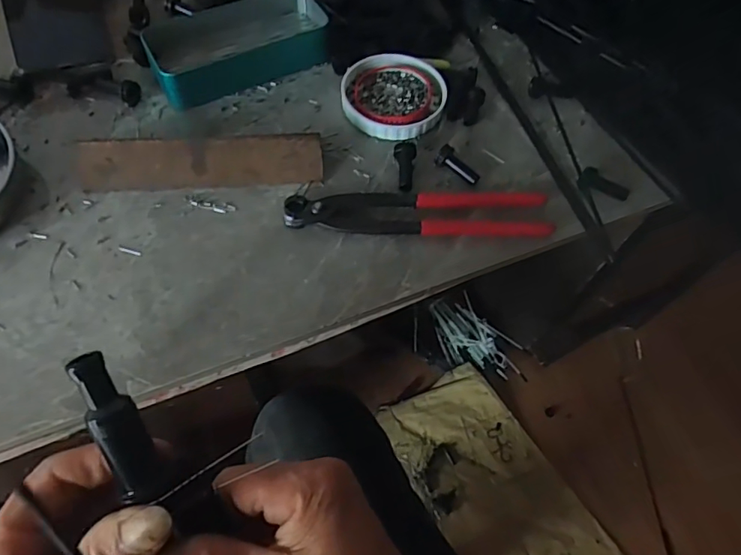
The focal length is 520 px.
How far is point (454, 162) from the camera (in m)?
0.409
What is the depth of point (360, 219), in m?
0.384
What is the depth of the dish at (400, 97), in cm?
44.8
